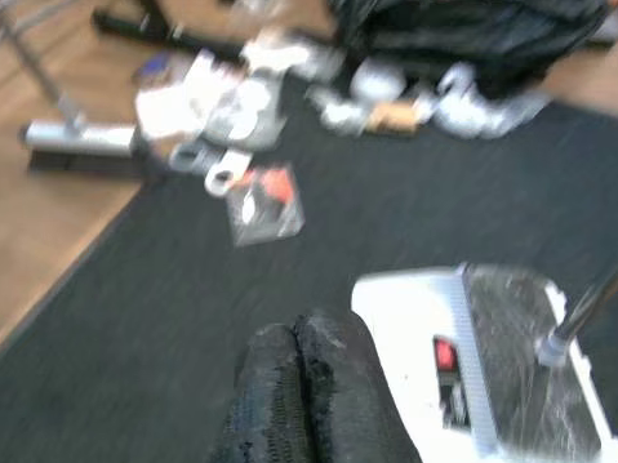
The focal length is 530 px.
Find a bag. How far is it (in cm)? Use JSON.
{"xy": [510, 36], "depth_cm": 94.7}
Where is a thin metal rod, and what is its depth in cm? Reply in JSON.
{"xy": [71, 111], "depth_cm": 81.6}
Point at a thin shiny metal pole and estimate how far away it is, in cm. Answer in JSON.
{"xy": [552, 350], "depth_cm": 58.1}
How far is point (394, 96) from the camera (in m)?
1.024
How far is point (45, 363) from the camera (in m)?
0.733
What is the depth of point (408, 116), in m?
0.990
